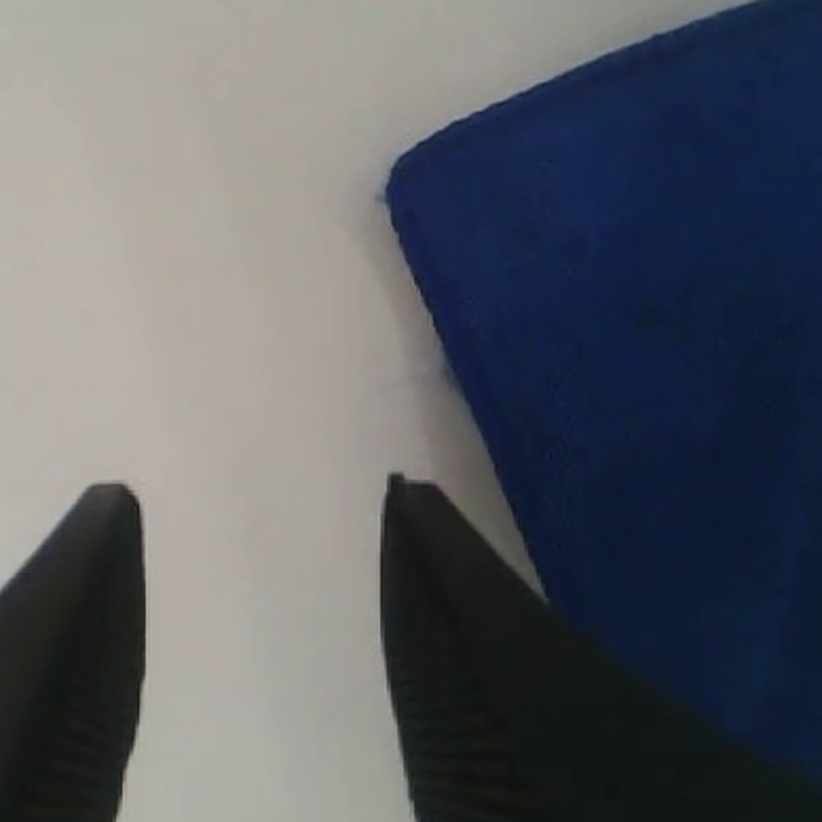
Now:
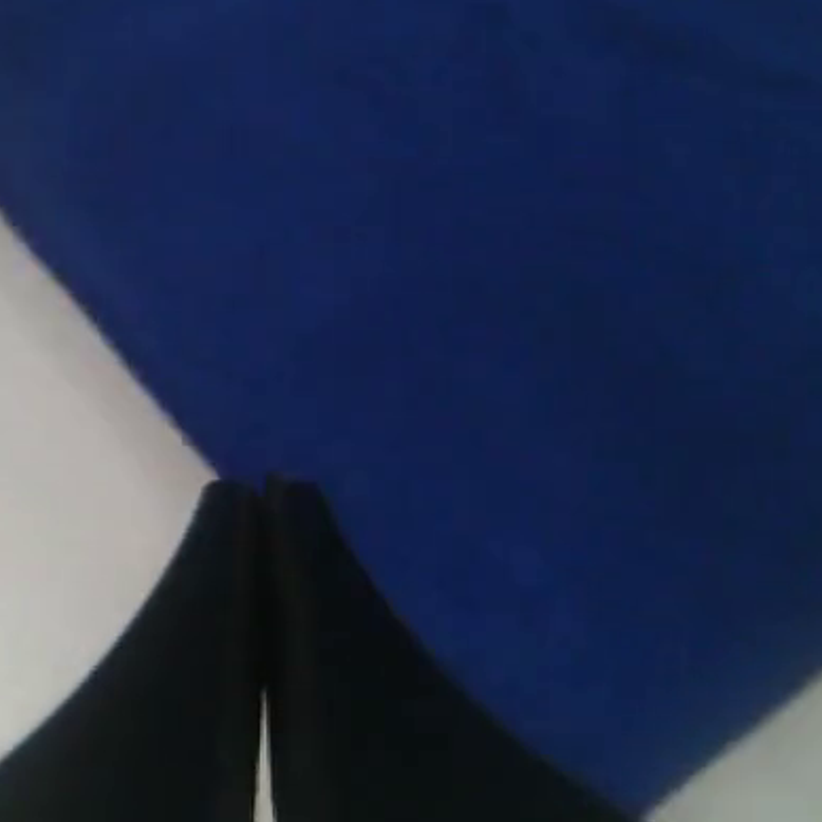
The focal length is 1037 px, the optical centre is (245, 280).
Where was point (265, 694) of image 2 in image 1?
on the gripper
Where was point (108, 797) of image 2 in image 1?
on the gripper
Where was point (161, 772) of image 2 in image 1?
on the gripper
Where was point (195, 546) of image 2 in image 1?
on the gripper
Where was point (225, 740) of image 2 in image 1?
on the gripper
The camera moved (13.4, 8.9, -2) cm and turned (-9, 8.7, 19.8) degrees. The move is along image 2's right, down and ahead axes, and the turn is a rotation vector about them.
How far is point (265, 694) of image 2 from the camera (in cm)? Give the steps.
Match in image 1: it moves with the camera, so can't triangulate
Depth by eye ≈ 9.3 cm
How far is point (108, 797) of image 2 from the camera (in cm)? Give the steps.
Match in image 1: it moves with the camera, so can't triangulate
Depth by eye ≈ 6.2 cm
